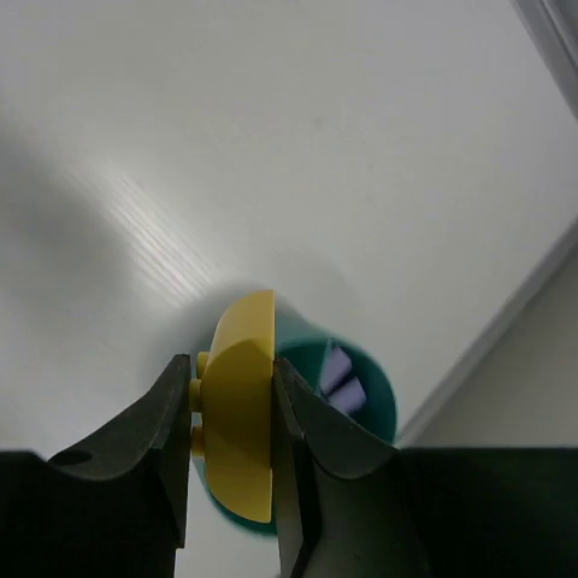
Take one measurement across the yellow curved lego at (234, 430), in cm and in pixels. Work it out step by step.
True span ≈ 6.3 cm
Edges: (233, 511), (237, 302)
Span in the image = √((237 − 233)² + (511 − 302)²) = 209 px
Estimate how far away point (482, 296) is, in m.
0.471
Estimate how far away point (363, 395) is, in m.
0.374
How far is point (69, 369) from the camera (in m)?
0.359
